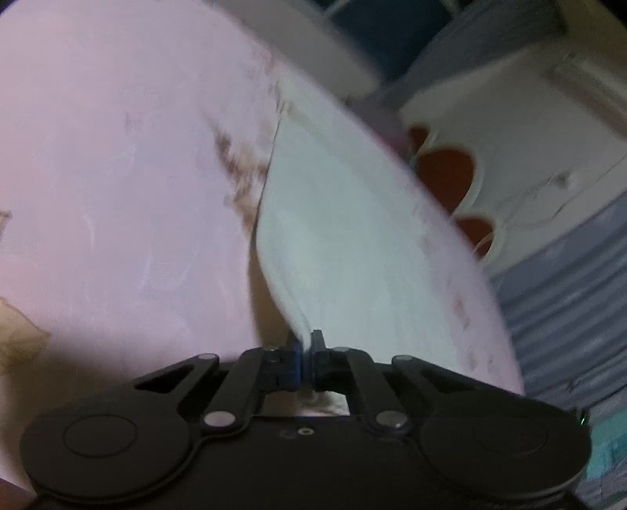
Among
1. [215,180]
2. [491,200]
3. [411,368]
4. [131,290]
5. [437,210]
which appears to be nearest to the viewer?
[411,368]

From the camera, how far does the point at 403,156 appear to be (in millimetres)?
1632

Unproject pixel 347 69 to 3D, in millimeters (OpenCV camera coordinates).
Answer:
(292, -1430, 1742)

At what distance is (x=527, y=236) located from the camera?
3.849 ft

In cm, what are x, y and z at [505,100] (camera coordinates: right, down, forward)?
(144.5, -122.2, 149.6)

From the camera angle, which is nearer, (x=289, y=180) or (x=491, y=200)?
(x=289, y=180)

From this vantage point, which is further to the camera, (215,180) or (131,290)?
(215,180)

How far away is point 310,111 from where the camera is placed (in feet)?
1.436

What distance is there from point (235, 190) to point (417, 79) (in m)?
2.211

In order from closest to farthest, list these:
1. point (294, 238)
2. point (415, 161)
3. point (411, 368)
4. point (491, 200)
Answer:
point (411, 368)
point (294, 238)
point (491, 200)
point (415, 161)

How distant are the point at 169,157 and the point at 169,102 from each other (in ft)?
0.208

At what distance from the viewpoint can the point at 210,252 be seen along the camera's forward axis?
15.9cm

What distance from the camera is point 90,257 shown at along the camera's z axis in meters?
0.098

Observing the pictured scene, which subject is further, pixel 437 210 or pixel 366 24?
pixel 366 24

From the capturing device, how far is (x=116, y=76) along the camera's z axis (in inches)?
5.63

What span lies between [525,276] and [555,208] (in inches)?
17.75

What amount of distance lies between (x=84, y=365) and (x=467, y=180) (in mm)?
1846

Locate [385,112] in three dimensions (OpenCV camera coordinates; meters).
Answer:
(0.532, -1.067, 1.747)

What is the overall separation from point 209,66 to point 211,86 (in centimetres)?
5.3

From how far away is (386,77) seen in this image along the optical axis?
5.925ft

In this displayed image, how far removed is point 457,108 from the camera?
6.040ft

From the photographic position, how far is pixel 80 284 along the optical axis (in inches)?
3.66

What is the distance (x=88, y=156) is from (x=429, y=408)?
17.8 centimetres
